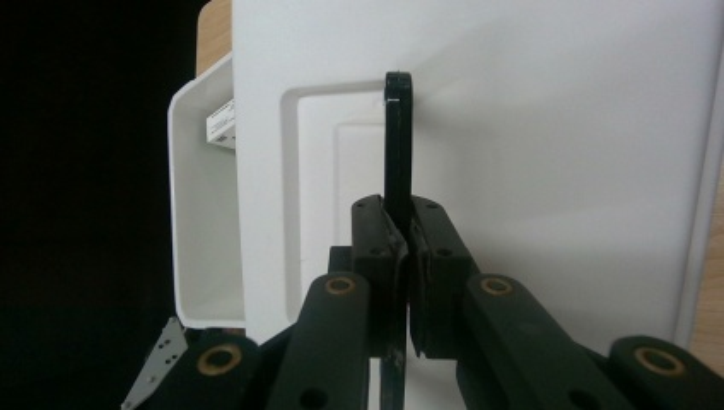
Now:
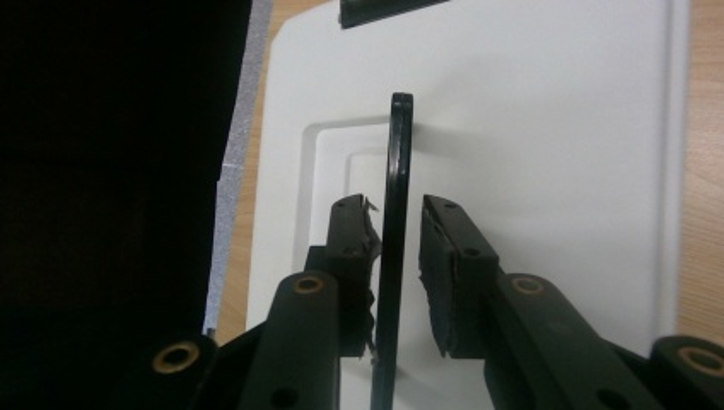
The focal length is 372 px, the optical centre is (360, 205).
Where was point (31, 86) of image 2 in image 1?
[47, 184]
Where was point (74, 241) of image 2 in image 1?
[91, 305]
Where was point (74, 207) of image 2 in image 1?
[88, 276]
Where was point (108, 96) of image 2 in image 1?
[106, 181]
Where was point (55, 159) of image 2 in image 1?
[70, 238]
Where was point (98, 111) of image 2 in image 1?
[99, 195]
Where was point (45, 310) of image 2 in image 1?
[72, 368]
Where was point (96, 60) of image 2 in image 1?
[94, 155]
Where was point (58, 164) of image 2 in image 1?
[73, 242]
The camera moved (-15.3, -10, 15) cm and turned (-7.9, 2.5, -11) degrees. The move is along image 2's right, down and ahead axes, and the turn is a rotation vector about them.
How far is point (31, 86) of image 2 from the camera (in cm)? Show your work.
Same point in image 1: (47, 184)
Lens distortion: small
With the camera's turn undone = (47, 184) rotated by (7.9, -2.5, 11) degrees = (24, 64)
Parallax in y = 64 - 86 = -22 px
Pixels from centre = 64 - 205 = -141 px
Depth = (focal length · move down - pixels from centre · move ahead) / parallax = (372 · (-10) - (-141) · 15) / (-22) = (-3720 - (-2115)) / (-22) = -1605 / (-22) = 73.0 cm
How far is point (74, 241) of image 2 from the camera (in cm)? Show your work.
Same point in image 1: (91, 305)
Lens distortion: small
With the camera's turn undone = (91, 305) rotated by (7.9, -2.5, 11) degrees = (61, 199)
Parallax in y = 199 - 241 = -42 px
Pixels from centre = 199 - 205 = -6 px
Depth = (focal length · move down - pixels from centre · move ahead) / parallax = (372 · (-10) - (-6) · 15) / (-42) = (-3720 - (-90)) / (-42) = -3630 / (-42) = 86.4 cm
